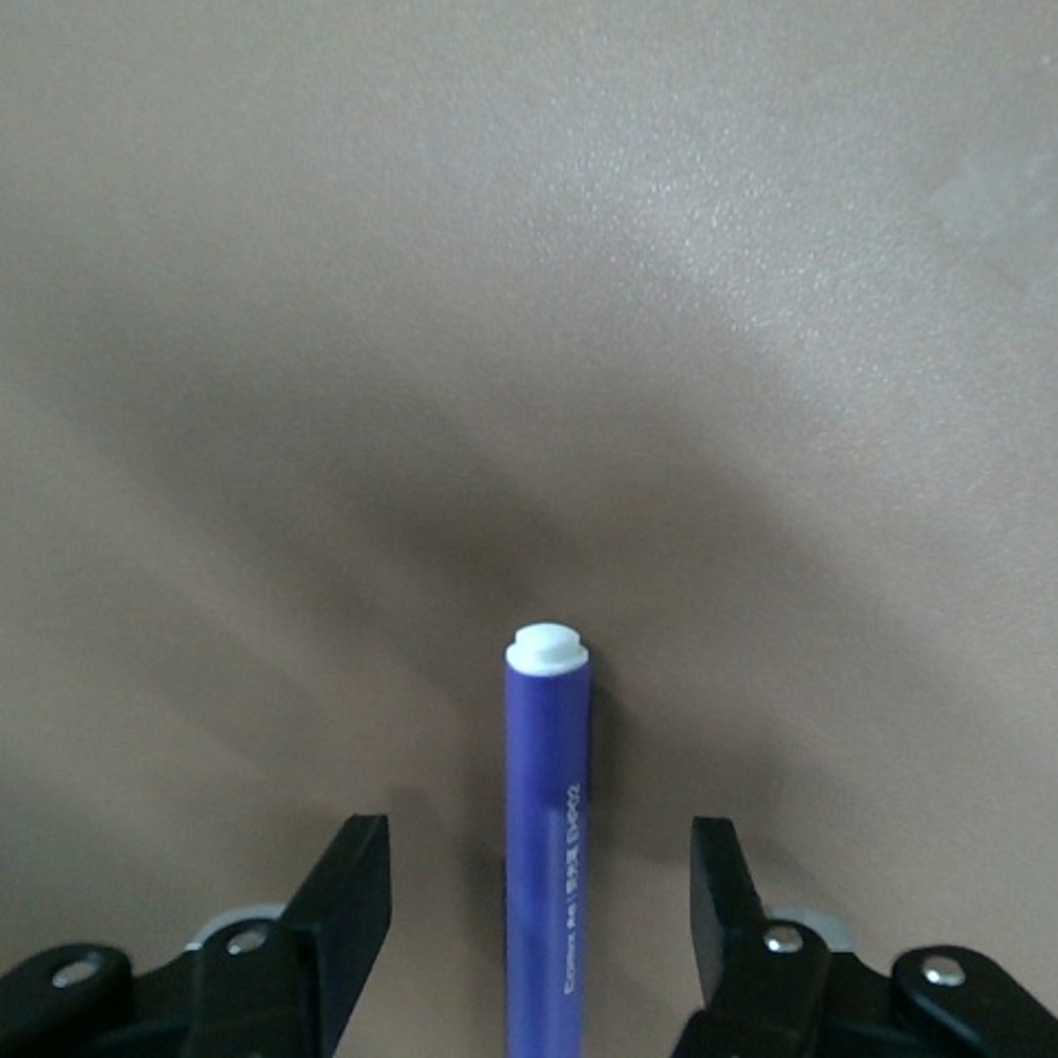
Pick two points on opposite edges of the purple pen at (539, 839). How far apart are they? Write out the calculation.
True span: about 1.5 cm
Edges: (505, 839), (585, 839)
Apparent span = 585 - 505 = 80 px
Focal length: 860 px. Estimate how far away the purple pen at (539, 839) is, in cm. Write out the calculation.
Depth = focal length * true span / apparent span = 860 * 1.5 / 80 = 16.1 cm
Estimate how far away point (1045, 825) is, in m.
0.161
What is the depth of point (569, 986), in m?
0.167
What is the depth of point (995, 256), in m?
0.139
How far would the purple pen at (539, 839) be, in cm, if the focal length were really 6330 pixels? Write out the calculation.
Depth = focal length * true span / apparent span = 6330 * 1.5 / 80 = 118.7 cm
